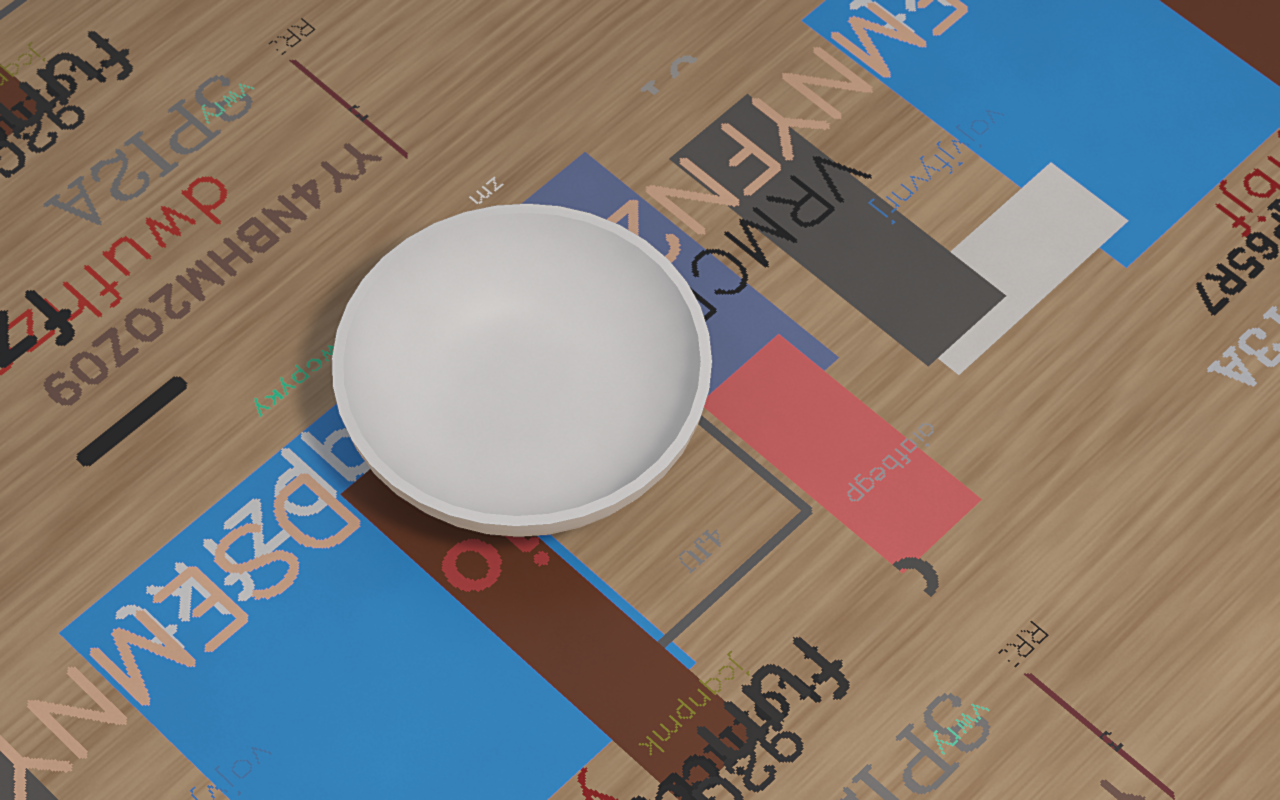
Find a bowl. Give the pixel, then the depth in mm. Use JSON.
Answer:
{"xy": [522, 369], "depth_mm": 884}

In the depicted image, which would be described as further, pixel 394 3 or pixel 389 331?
pixel 394 3

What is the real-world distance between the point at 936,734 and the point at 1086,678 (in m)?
0.044

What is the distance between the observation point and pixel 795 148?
92.8 cm

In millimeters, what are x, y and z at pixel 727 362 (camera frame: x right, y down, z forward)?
(25, -11, 890)

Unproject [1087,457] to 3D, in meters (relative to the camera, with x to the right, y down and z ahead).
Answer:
(0.124, 0.016, 0.873)

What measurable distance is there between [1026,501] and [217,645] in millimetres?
223

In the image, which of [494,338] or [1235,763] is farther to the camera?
[494,338]

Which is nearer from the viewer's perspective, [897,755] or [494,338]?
[897,755]

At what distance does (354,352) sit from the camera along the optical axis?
2.833 feet

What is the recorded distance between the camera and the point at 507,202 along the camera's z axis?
3.012ft

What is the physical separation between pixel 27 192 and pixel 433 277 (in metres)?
0.129

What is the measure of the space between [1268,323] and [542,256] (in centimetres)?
20.7

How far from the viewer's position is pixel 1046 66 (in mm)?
944

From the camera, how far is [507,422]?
2.869 ft

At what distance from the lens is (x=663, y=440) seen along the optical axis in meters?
0.860

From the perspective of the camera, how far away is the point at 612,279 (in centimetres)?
88.4

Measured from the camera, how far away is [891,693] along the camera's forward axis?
836mm
